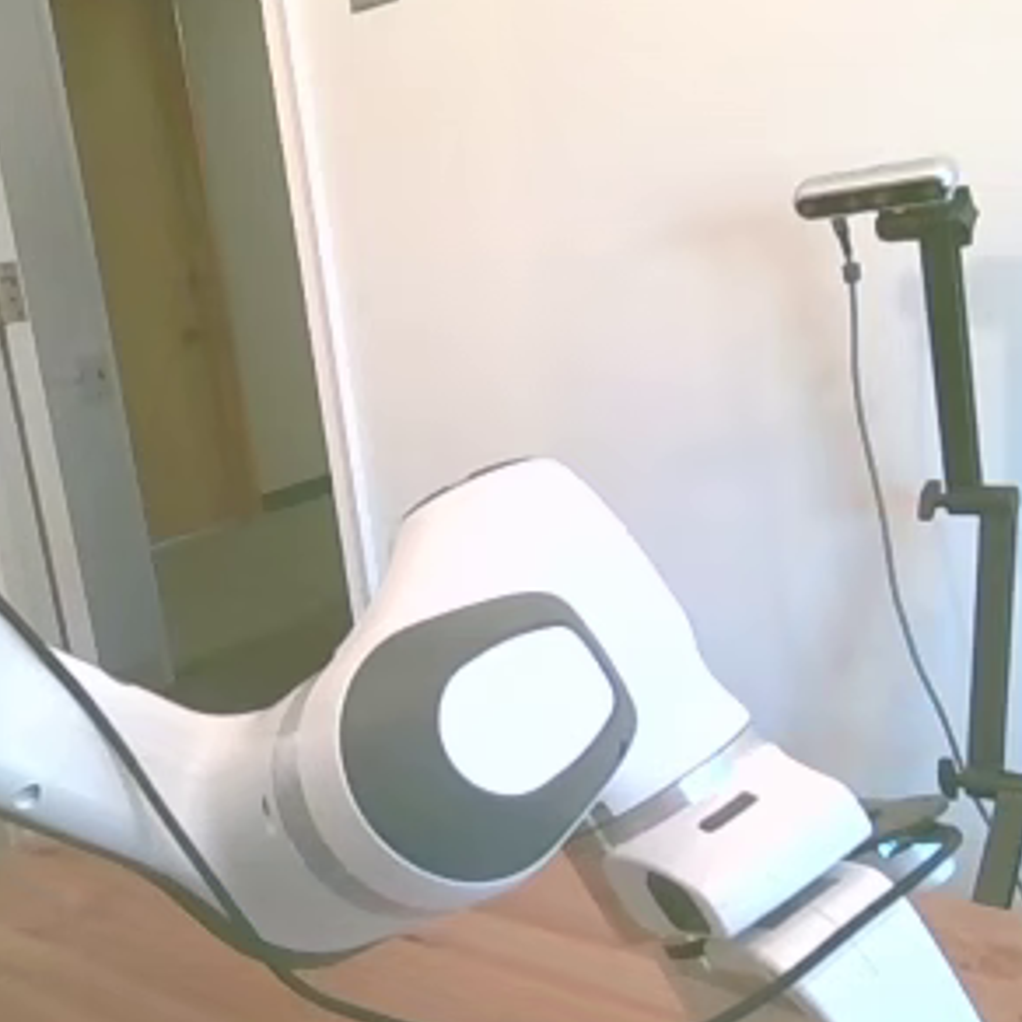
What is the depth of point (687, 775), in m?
0.474
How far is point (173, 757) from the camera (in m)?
0.501
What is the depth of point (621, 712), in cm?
44.4
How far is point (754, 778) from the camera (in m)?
0.473
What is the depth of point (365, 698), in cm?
41.6
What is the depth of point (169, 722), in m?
0.506
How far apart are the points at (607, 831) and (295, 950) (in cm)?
12.3
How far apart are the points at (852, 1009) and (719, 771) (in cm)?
9.3
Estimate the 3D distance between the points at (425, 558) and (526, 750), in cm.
8.4
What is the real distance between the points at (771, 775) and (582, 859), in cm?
7.4
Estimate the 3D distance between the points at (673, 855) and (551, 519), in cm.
12.3
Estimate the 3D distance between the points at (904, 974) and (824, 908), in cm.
3.0
